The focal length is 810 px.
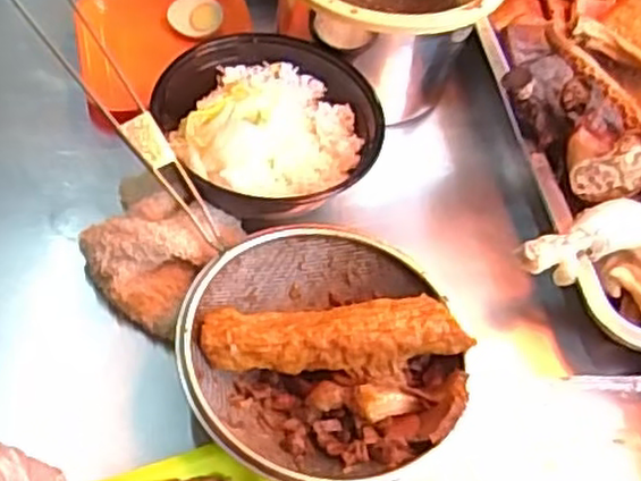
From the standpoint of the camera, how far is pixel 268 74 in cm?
65.3

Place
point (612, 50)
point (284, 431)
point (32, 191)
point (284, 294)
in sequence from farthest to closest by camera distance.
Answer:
1. point (612, 50)
2. point (32, 191)
3. point (284, 294)
4. point (284, 431)

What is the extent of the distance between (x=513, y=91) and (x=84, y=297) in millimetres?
363

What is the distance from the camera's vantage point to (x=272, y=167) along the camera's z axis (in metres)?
0.597

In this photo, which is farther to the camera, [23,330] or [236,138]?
[236,138]

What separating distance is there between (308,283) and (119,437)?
6.48 inches

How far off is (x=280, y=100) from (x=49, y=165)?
194mm

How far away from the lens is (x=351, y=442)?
0.491 metres

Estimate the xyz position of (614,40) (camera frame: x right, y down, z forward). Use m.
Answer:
(0.229, -0.158, 0.683)

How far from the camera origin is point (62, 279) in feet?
1.849

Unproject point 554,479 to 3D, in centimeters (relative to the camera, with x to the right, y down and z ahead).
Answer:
(15.0, 15.6, 55.3)

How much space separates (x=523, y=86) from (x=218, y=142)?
240 mm

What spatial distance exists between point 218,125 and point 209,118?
1.3cm

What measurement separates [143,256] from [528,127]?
31.7cm

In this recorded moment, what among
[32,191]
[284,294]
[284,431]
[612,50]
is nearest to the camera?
[284,431]

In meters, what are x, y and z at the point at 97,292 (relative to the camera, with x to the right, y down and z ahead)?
(-0.158, 0.036, 0.553)

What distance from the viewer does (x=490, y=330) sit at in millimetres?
634

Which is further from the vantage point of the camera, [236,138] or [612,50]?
[612,50]

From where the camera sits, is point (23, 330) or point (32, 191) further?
point (32, 191)

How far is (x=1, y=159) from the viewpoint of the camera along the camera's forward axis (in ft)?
2.064

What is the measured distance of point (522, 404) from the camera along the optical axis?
0.600m

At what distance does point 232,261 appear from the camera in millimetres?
534

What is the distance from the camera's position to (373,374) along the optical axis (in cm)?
51.0
